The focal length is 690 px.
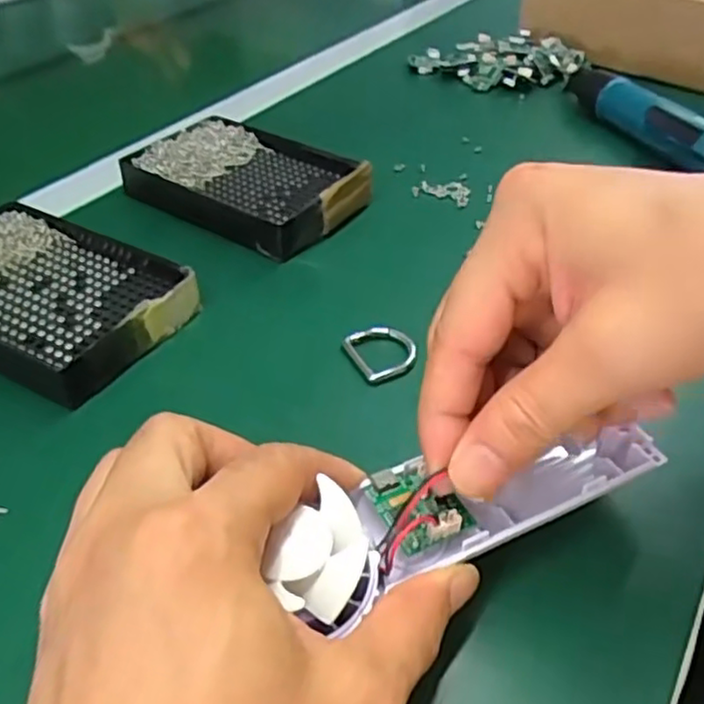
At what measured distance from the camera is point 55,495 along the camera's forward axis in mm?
274

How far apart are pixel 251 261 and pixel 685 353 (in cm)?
26.4

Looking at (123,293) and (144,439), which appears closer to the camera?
(144,439)

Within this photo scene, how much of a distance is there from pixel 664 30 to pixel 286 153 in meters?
0.354

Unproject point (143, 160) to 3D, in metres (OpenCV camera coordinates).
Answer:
(-0.132, -0.121, 0.439)

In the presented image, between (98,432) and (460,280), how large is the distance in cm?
17.5

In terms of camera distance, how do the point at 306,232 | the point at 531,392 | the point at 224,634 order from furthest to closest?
the point at 306,232
the point at 531,392
the point at 224,634

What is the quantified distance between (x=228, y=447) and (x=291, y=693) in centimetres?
9.1

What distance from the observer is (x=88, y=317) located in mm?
335

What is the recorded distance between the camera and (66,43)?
89.8 centimetres

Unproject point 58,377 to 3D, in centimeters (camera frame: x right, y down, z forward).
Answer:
(-12.6, 1.1, 29.8)

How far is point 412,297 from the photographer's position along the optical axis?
383 millimetres

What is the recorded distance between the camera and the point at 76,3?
33.82 inches

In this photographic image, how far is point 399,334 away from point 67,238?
19.1 cm

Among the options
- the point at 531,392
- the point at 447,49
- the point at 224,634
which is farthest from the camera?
the point at 447,49

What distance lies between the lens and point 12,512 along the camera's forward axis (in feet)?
0.875

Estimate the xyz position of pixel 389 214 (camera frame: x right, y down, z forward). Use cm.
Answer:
(2.4, -8.8, 44.3)

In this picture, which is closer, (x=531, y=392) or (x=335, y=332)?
(x=531, y=392)

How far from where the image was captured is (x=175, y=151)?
1.472 feet

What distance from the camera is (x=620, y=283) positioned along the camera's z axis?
0.601 feet

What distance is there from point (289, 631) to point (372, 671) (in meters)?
0.025

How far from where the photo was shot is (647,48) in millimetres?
594

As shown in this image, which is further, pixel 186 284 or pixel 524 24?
pixel 524 24
